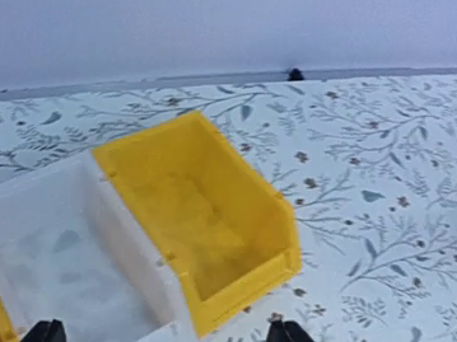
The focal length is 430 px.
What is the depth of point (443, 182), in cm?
50.1
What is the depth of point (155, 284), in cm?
31.5
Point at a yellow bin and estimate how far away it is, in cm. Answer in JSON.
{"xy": [218, 223], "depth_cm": 42.5}
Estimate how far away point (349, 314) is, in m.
0.364
